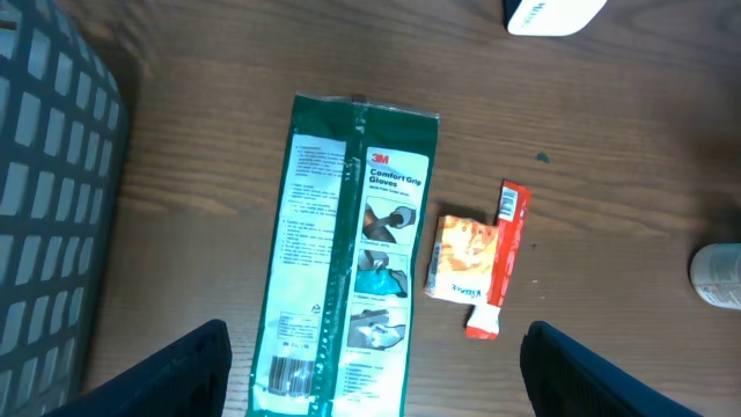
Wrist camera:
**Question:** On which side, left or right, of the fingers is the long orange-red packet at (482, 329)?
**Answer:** Right

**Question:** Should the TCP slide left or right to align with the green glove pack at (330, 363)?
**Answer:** Left

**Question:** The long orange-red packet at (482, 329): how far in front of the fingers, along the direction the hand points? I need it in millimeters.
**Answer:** 198 millimeters

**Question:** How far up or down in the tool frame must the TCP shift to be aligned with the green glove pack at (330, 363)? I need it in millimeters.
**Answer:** Down: 189 millimeters

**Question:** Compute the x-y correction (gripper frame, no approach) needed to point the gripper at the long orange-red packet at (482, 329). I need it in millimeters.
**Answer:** Right: 103 millimeters, down: 186 millimeters

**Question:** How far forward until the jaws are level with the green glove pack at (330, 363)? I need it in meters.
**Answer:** 0.161 meters

